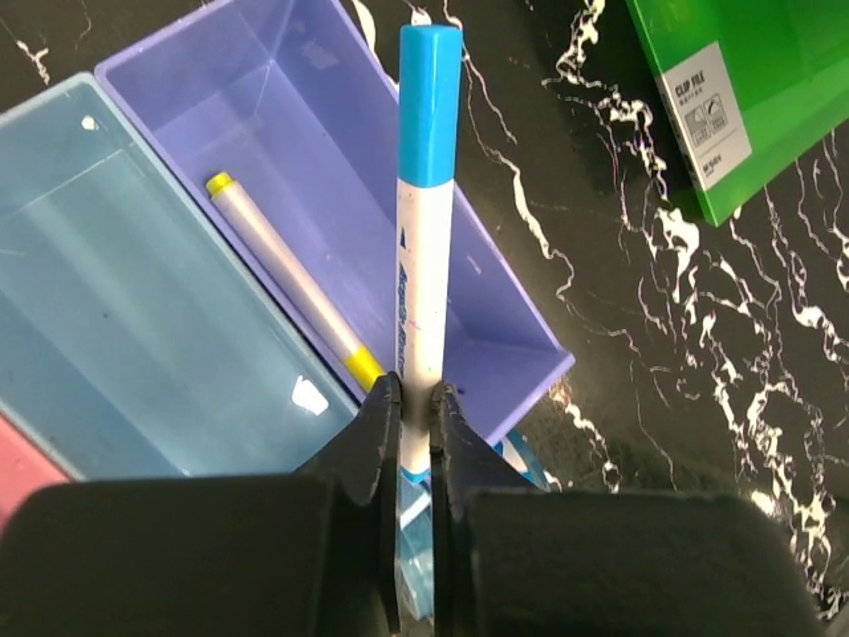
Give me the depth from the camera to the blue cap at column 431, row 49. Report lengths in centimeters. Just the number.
9.8
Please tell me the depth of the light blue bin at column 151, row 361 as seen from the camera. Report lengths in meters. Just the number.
0.209
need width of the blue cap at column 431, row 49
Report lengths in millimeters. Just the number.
12
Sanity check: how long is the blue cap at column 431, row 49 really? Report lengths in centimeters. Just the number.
3.0
